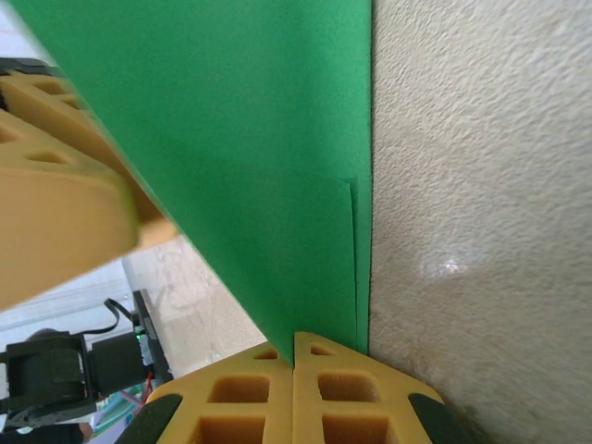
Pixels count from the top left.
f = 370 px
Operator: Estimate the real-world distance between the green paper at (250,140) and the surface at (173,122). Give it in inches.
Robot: Around 0.6 inches.
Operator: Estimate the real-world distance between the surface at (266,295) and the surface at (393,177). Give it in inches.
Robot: Around 1.5 inches.
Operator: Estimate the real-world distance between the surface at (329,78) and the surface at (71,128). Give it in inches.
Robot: Around 2.4 inches.
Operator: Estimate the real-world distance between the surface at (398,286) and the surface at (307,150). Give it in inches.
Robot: Around 1.3 inches.
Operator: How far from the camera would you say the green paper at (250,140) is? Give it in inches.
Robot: Around 2.9 inches.
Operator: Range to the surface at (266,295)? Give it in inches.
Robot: Around 3.2 inches.
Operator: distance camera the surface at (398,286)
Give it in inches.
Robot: Around 2.7 inches.
